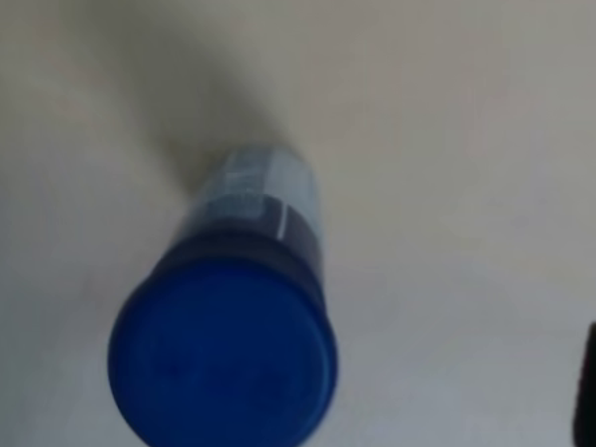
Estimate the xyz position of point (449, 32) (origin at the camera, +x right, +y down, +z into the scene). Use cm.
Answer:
(6.3, -7.9, 34.1)

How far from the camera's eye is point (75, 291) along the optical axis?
1.177 feet

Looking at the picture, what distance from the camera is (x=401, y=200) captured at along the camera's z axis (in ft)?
1.162

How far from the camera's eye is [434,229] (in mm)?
357

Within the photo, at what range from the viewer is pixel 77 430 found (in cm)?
37.2

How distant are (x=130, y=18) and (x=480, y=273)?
0.605 ft

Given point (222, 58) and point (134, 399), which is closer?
point (134, 399)

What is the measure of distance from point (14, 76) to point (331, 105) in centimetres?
13.1

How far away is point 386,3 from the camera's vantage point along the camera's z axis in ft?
1.107

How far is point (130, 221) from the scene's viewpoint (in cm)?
35.3

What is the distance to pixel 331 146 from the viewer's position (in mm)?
349

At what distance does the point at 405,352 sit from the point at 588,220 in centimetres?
9.9

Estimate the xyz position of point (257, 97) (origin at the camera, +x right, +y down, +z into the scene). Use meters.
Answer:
(-0.017, -0.053, 0.344)

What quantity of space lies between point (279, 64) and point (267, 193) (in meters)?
0.103

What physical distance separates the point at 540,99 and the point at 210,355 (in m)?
0.219

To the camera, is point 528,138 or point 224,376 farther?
point 528,138

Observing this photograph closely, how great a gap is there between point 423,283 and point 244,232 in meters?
0.171

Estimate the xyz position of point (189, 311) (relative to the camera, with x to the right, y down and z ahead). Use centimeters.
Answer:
(-2.4, 1.9, 18.2)

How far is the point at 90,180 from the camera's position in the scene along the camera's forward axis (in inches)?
13.74

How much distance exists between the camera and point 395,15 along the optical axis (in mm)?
338

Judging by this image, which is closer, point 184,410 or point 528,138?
point 184,410
